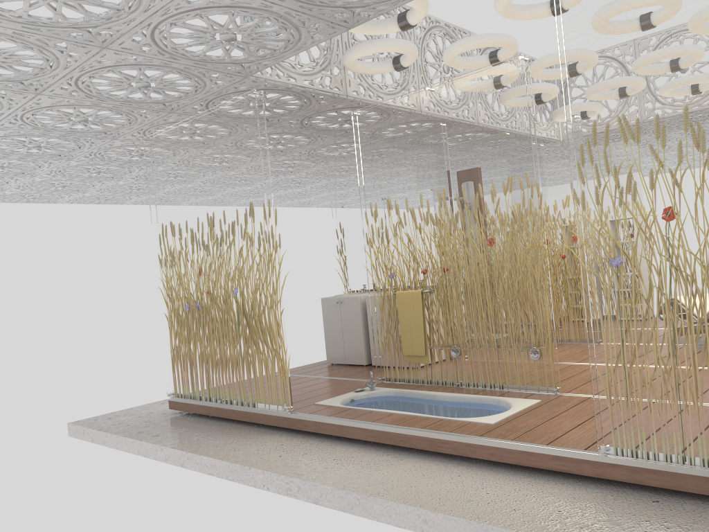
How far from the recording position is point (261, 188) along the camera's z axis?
494cm

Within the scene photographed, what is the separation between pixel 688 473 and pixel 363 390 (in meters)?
3.00

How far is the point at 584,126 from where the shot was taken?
10.3ft

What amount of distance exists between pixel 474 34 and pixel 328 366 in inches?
183

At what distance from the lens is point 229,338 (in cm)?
535

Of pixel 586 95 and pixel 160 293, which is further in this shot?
pixel 160 293

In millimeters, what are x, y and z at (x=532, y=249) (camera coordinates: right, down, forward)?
(1371, -130, 4721)

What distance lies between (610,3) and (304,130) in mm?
4642

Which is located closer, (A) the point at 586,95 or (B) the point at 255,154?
(A) the point at 586,95

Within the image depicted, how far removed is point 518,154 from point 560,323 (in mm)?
3128

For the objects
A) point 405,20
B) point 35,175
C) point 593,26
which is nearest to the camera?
point 593,26

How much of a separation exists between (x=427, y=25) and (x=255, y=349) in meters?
4.43

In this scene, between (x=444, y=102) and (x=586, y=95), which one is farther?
(x=444, y=102)

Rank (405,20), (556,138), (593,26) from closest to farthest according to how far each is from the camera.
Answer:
(593,26), (405,20), (556,138)

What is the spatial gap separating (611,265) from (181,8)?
2.93m

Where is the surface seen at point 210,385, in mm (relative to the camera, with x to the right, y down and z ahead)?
(-1307, 1087, 5587)

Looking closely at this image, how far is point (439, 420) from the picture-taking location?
425 cm

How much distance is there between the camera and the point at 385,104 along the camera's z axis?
562 centimetres

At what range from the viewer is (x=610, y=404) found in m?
3.14

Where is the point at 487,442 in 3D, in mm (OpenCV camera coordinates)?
(796, 1052, 3666)

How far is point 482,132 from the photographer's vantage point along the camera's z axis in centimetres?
496

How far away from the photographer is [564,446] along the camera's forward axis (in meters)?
3.42

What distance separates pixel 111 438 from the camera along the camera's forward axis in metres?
5.51
